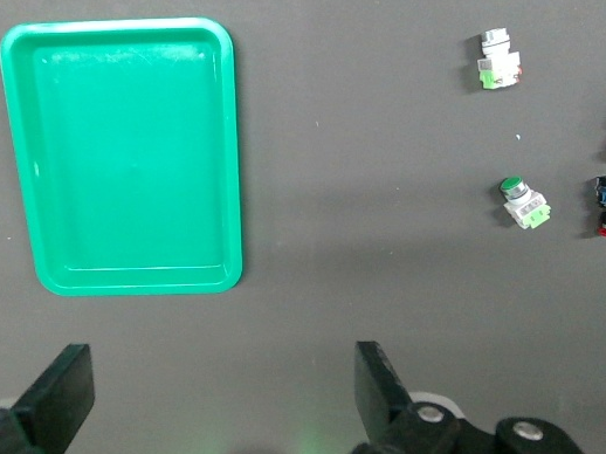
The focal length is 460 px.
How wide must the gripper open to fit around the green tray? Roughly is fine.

26 cm

